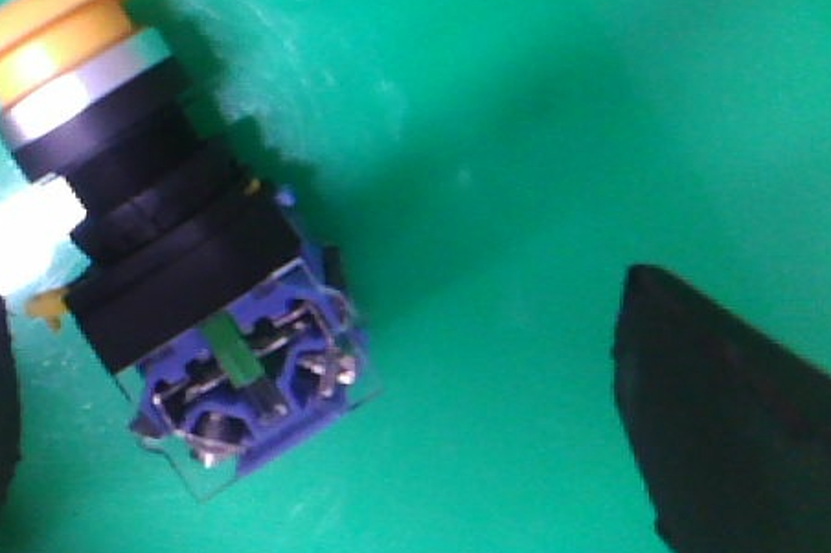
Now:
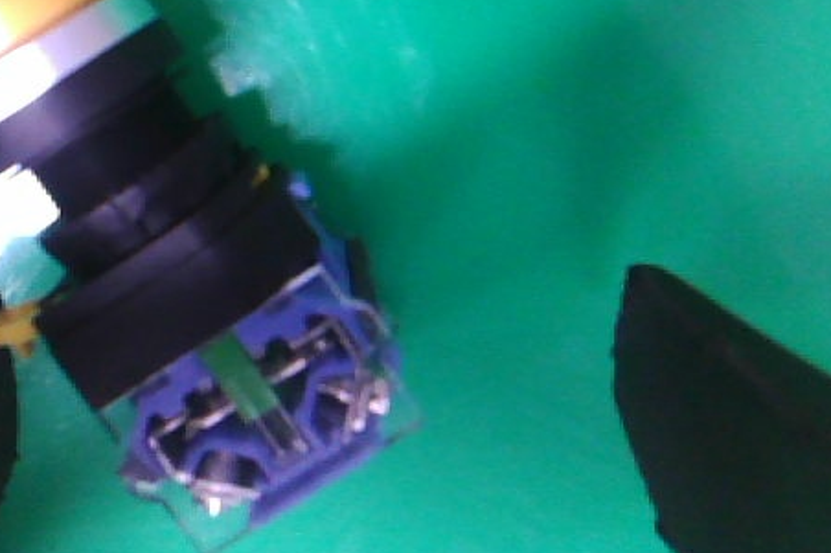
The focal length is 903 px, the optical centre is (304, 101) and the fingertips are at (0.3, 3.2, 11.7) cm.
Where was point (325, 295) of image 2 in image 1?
[304, 283]
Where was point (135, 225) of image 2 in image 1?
[150, 220]
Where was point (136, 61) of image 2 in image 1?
[153, 89]
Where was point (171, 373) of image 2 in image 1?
[175, 345]
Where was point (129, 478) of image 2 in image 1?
[138, 433]
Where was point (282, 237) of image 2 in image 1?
[269, 235]
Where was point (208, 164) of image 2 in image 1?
[211, 174]
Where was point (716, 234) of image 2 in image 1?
[676, 229]
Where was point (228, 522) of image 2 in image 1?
[219, 473]
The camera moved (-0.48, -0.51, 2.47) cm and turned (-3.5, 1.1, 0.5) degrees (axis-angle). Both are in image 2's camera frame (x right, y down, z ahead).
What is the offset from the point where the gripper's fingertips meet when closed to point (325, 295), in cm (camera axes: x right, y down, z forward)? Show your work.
In image 1: (304, 283)
Lens distortion: small
Corrected for the turn = (304, 283) rotated by (3.5, -1.1, -0.5) degrees = (288, 226)
Disparity in y = 226 - 295 = -69 px
Pixels from centre = 226 - 101 = 125 px
Depth = (focal length × move down - pixels from centre × move ahead) / disparity = (903 × (-0.51) - 125 × 2.47) / (-69) = (-460.53 - 308.75) / (-69) = -769.28 / (-69) = 11.1 cm
Right of the camera = (x - centre x) × depth / focal length = (325 - 304) × 11.1 / 903 = 0.3 cm
Down from the camera = (y - centre y) × depth / focal length = (295 - 101) × 11.1 / 903 = 2.4 cm
Offset = (right, down, depth) - fingertips = (0.3, 2.4, 11.1) - (0.3, 3.2, 11.7) = (0.0, -0.8, -0.6) cm
If I closed now, would that point be between the fingertips? yes
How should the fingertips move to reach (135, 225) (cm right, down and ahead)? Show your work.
In image 1: (150, 220)
Lens distortion: small
Corrected for the turn = (150, 220) rotated by (3.5, -1.1, -0.5) degrees = (134, 166)
Disparity in y = 166 - 225 = -59 px
Pixels from centre = 166 - 101 = 65 px
Depth = (focal length × move down - pixels from centre × move ahead) / disparity = (903 × (-0.51) - 65 × 2.47) / (-59) = (-460.53 - 160.55) / (-59) = -621.08 / (-59) = 10.5 cm
Right of the camera = (x - centre x) × depth / focal length = (135 - 304) × 10.5 / 903 = -2.0 cm
Down from the camera = (y - centre y) × depth / focal length = (225 - 101) × 10.5 / 903 = 1.4 cm
Offset = (right, down, depth) - fingertips = (-2.0, 1.4, 10.5) - (0.3, 3.2, 11.7) = (-2.3, -1.8, -1.2) cm
If I closed now, would that point be between the fingertips? no
